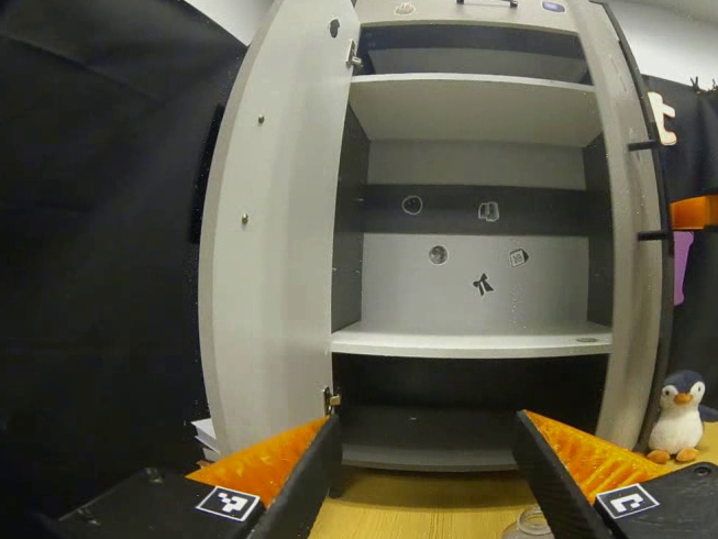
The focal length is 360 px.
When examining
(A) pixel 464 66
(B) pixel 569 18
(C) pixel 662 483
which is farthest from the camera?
(A) pixel 464 66

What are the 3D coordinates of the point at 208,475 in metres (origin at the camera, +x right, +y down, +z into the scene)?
(-0.056, 0.076, 0.092)

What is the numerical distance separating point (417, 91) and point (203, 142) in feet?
2.601

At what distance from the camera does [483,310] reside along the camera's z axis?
68.1cm

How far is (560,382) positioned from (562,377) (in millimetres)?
12

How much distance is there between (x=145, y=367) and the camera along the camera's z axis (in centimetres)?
80.0

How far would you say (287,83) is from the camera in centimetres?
28.0

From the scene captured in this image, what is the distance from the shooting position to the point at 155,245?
0.858m

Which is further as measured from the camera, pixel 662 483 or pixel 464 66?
pixel 464 66

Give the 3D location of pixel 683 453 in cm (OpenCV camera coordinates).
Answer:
(59.2, 42.6, 37.1)

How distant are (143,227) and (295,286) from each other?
0.716 meters

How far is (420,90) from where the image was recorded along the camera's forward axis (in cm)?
48.8

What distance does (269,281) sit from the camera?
0.294 meters

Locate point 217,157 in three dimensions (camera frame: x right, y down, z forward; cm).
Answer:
(-9.9, -8.2, 21.6)

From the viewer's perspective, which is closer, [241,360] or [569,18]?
[241,360]

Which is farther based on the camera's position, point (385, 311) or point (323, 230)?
point (385, 311)

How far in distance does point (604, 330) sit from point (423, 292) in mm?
360

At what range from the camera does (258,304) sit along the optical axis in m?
0.275

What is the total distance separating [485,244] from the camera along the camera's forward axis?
2.207ft

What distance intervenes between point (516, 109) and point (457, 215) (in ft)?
0.870

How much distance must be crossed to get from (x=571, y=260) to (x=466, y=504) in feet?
1.917

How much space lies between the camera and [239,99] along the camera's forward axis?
0.216 metres

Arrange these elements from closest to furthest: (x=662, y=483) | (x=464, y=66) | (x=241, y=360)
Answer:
1. (x=662, y=483)
2. (x=241, y=360)
3. (x=464, y=66)
